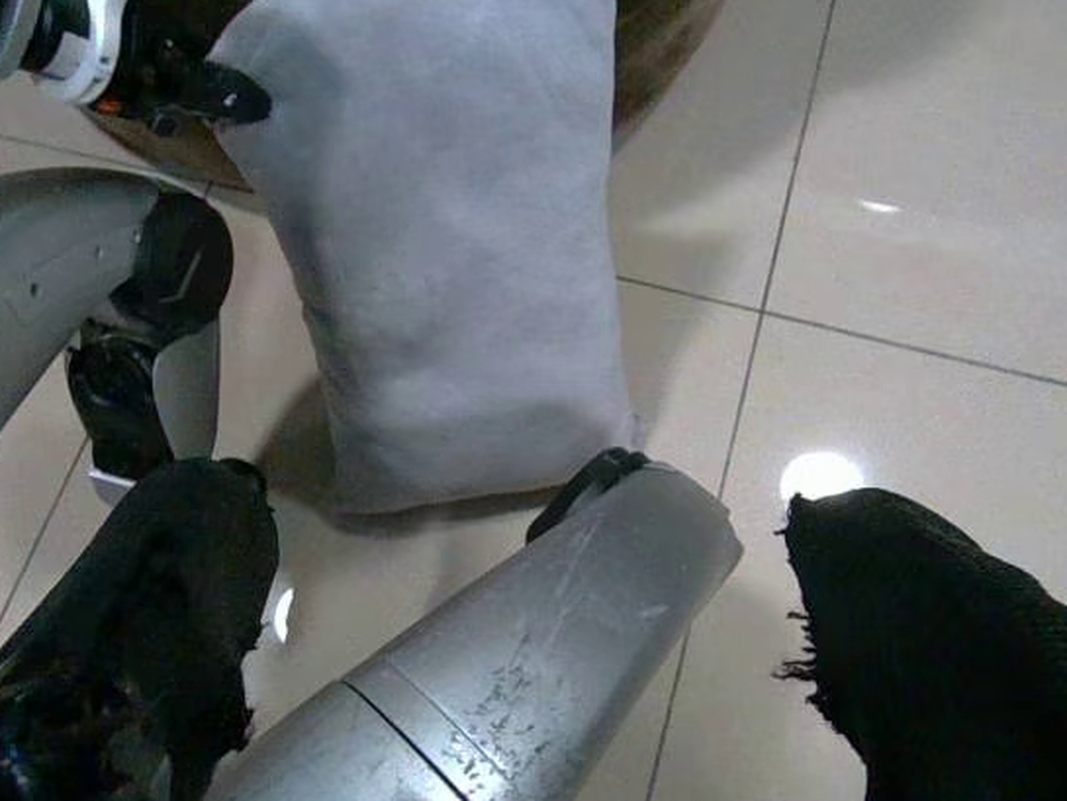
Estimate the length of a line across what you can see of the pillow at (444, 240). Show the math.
Real size ≈ 20.5 cm
Edges: (282, 248), (608, 232)
Size in pixels = √((608 - 282)² + (248 - 232)²) = 326 px
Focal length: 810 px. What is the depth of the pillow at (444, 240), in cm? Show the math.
Distance = focal length × real size / size in pixels = 810 × 20.5 / 326 = 50.9 cm
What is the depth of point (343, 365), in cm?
54.3
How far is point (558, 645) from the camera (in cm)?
23.6
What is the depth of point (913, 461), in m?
0.674
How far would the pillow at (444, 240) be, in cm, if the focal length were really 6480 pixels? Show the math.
Distance = focal length × real size / size in pixels = 6480 × 20.5 / 326 = 407.5 cm
